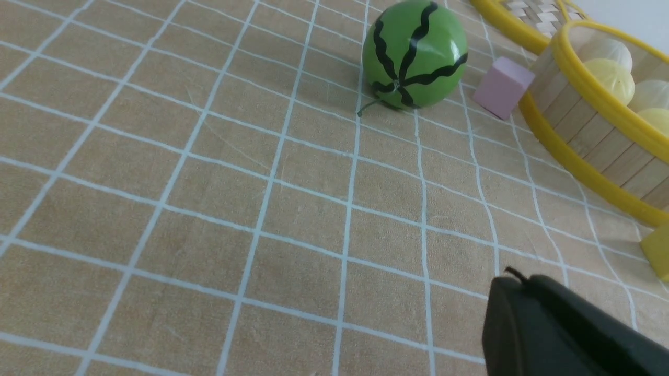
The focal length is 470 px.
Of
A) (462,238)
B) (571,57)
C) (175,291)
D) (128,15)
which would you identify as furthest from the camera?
(571,57)

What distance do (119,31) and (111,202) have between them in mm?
140

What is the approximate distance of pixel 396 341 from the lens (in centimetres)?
22.2

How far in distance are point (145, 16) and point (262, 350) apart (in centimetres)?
24.5

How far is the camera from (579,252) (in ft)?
1.060

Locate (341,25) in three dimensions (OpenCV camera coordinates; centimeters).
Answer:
(0.4, -14.9, 41.9)

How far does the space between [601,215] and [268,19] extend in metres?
0.303

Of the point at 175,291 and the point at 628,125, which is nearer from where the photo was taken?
the point at 175,291

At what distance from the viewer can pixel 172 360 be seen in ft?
0.594

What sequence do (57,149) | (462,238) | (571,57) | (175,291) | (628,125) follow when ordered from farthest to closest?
(571,57)
(628,125)
(462,238)
(57,149)
(175,291)

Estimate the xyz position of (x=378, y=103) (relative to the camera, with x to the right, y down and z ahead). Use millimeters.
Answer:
(32, -69, 358)

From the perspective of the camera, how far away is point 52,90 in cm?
24.9

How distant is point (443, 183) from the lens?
0.321 metres

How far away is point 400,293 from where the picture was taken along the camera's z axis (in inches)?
9.51

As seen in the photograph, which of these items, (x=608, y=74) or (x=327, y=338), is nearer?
(x=327, y=338)

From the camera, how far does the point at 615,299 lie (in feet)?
0.989

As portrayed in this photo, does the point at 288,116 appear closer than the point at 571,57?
Yes

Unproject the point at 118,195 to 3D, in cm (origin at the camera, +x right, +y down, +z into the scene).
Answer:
(-10.2, 0.1, 22.1)

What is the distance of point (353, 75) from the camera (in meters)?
0.370

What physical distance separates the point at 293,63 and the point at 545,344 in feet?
0.978

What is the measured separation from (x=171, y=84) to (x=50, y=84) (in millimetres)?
62

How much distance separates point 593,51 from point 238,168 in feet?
1.295

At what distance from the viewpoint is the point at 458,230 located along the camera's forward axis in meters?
0.291
